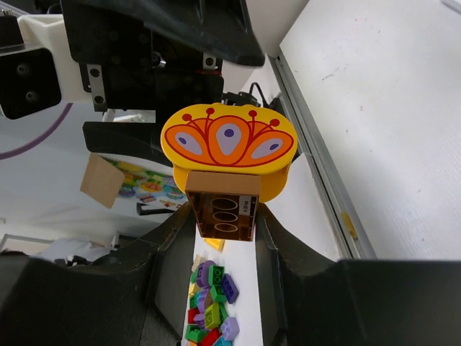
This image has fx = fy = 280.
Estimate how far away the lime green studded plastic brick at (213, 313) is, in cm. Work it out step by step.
True size ≈ 4.8 cm
Edges: (213, 303), (213, 327)
Size in the image = 327 − 303 = 24 px
Depth = focal length × true size ÷ size in the image = 280 × 4.8 ÷ 24 = 56.0 cm
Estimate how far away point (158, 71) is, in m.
0.195
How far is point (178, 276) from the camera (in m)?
0.098
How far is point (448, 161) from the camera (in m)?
0.311
